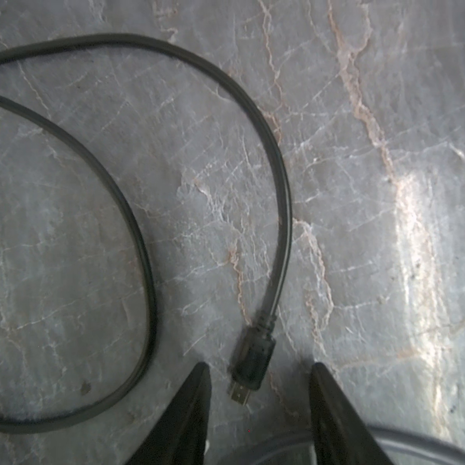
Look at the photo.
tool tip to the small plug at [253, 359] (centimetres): 0.6
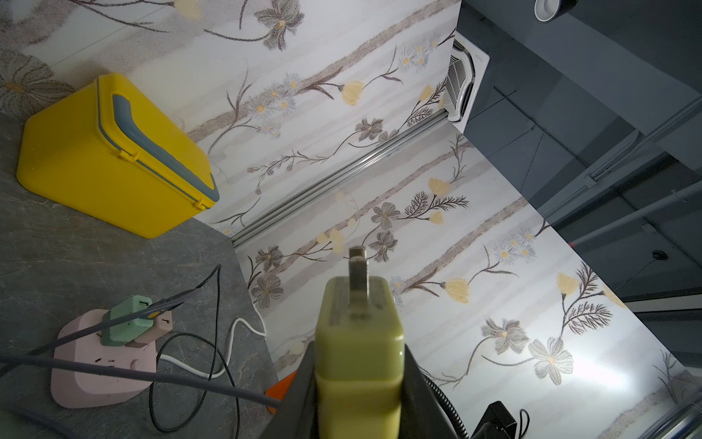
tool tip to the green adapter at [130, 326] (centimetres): 34.3
